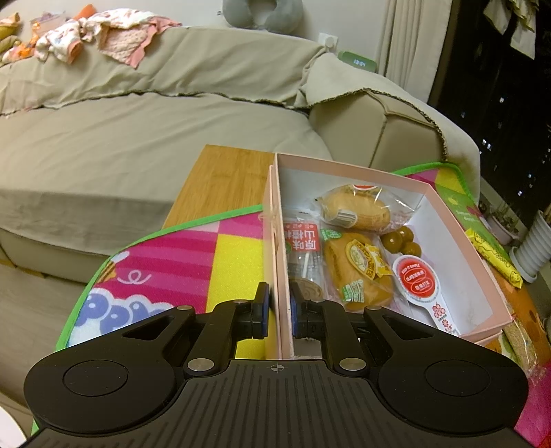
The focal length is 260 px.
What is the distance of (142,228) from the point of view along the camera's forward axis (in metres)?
0.439

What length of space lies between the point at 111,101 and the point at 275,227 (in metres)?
0.892

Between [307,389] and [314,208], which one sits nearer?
[307,389]

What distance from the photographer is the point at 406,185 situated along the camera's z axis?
26.1cm

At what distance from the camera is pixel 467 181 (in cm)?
42.9

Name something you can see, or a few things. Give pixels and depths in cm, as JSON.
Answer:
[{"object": "yellow pack", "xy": [496, 258], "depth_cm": 27.6}, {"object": "colourful play mat", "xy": [193, 255], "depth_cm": 21.0}, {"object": "pink box", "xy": [473, 263], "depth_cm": 18.1}, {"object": "beige sofa", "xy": [137, 114], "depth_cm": 58.9}, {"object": "wooden board", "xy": [227, 179], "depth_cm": 32.4}, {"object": "red-lidded spoon pack", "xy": [417, 279], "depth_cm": 21.7}]

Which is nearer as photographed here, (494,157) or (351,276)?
(351,276)

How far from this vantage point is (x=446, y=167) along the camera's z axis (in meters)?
0.410

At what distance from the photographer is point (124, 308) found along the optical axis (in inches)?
6.14

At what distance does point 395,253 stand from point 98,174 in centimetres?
51.9

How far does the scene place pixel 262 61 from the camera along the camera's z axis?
0.764 meters

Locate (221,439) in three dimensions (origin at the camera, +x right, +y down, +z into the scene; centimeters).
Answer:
(-1.1, 4.0, 3.6)

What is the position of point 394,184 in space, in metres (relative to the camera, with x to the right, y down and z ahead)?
(0.128, -0.048, 0.260)

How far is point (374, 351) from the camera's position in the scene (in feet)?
0.240

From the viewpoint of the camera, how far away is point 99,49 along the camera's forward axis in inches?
23.73

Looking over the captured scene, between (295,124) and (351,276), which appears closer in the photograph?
(351,276)

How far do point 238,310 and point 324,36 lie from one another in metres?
1.196

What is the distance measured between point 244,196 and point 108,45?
927mm
